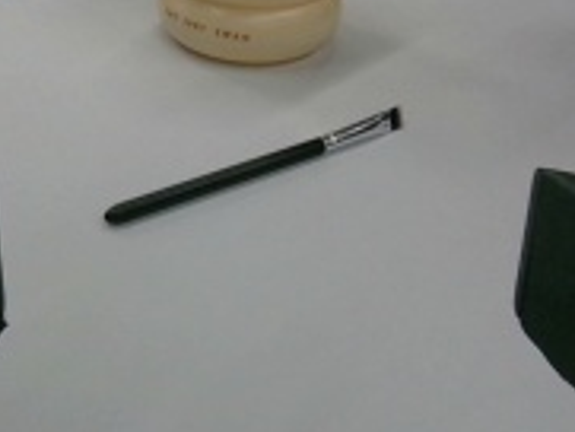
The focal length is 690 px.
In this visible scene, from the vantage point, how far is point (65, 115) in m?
0.314

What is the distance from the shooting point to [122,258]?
246 mm

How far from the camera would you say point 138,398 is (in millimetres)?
204

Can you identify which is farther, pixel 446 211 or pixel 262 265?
pixel 446 211

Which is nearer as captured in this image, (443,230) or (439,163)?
(443,230)

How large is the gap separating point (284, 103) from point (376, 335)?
0.480ft

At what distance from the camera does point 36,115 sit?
0.311 m

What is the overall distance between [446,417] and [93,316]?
11.3 centimetres

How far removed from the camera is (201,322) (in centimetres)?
22.9

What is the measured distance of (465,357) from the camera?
233mm

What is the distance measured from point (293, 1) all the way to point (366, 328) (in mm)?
182

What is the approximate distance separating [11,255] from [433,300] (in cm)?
15.1

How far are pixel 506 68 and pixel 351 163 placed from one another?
13.9 centimetres

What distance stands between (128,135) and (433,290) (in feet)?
0.487

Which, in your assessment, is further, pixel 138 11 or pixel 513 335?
pixel 138 11

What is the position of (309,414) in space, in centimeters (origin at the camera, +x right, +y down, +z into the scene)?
(0.6, 5.8, 20.9)

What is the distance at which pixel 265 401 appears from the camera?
0.688 feet

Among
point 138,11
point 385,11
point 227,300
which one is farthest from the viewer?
point 385,11

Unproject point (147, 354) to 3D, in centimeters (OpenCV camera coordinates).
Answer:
(-4.4, 4.3, 21.7)

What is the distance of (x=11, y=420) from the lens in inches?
7.58

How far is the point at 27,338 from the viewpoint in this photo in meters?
0.214

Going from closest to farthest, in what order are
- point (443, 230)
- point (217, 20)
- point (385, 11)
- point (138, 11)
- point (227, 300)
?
point (227, 300), point (443, 230), point (217, 20), point (138, 11), point (385, 11)

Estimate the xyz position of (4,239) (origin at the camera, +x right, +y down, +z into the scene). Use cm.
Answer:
(-10.5, 0.9, 24.7)
